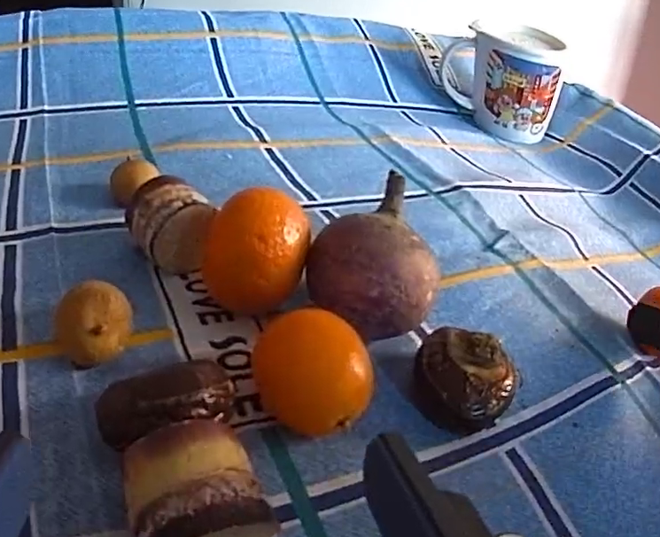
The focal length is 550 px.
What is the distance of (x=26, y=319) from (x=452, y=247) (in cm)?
20.3

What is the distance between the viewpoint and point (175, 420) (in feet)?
0.410

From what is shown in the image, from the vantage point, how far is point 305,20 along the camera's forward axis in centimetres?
47.3

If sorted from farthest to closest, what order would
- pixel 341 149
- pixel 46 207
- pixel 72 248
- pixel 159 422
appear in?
1. pixel 341 149
2. pixel 46 207
3. pixel 72 248
4. pixel 159 422

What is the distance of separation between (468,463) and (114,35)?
0.393 metres

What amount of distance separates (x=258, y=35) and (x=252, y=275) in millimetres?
329

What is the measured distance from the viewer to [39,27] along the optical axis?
35.8 cm

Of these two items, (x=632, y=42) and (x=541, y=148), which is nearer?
(x=541, y=148)

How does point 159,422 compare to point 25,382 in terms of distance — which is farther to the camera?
point 25,382

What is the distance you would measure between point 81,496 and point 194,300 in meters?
0.094

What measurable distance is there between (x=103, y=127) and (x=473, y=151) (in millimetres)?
278

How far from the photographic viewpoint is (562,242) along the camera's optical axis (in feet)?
1.021

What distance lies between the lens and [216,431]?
12.2 centimetres

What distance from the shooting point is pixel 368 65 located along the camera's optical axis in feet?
1.556

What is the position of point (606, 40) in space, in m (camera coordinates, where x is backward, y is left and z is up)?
(-0.982, -0.618, 0.478)

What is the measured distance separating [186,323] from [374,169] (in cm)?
18.6

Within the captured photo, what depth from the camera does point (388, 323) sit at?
0.188 m

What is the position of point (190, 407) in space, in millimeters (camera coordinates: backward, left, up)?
(-128, 34, -35)

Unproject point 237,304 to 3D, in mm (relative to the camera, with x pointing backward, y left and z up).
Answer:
(-189, 32, -13)

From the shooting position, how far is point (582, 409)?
194 millimetres

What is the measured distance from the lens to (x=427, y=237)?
0.276 meters

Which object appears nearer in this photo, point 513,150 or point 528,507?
point 528,507

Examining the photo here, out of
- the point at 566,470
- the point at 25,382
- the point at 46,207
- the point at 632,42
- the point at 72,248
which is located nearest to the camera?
the point at 25,382
